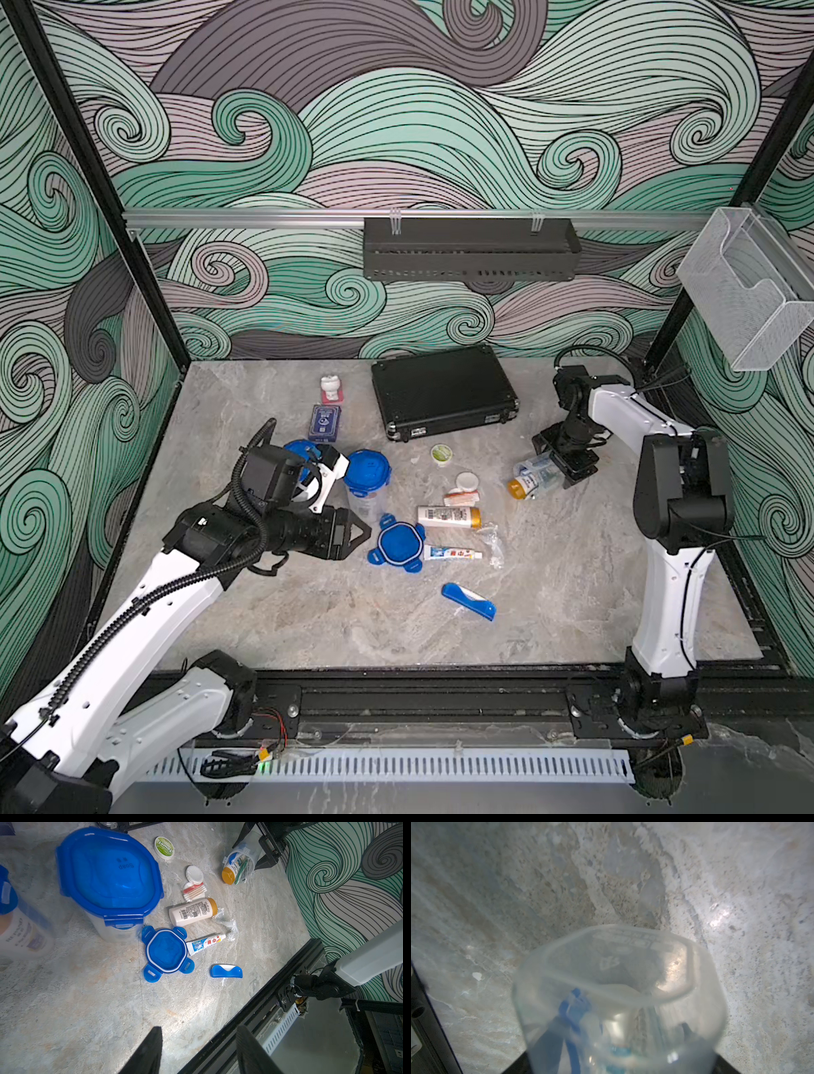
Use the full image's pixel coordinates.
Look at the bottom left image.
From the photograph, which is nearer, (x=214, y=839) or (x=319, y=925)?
(x=214, y=839)

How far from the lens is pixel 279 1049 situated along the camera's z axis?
0.398 meters

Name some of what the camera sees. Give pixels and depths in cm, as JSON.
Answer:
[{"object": "toothpaste tube", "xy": [205, 943], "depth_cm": 33.5}, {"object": "white bottle", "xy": [192, 911], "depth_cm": 31.9}, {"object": "blue razor", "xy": [225, 971], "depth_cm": 35.0}, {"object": "loose blue lid", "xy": [167, 952], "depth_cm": 28.8}, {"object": "black frame rail", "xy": [250, 1014], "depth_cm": 37.0}]

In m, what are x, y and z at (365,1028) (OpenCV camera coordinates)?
(0.794, 0.344, 0.667)

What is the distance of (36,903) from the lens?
0.211 m

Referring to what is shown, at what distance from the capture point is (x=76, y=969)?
0.222 m

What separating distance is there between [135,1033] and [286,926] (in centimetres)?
55.7

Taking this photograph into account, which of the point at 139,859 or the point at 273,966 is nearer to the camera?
the point at 139,859

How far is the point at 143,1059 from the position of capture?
0.065 meters

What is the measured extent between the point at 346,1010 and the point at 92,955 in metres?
0.964

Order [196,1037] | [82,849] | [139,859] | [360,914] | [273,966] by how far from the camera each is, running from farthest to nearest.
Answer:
[360,914], [273,966], [196,1037], [139,859], [82,849]

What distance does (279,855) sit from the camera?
1.115 feet

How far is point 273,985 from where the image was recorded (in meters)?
0.436

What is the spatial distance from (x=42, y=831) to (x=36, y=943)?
19.1cm

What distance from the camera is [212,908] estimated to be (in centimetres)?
33.8

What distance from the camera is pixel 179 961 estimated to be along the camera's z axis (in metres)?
0.294

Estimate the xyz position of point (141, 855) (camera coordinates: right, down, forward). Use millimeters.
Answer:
(-60, -94, 149)

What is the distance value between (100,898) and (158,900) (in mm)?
52
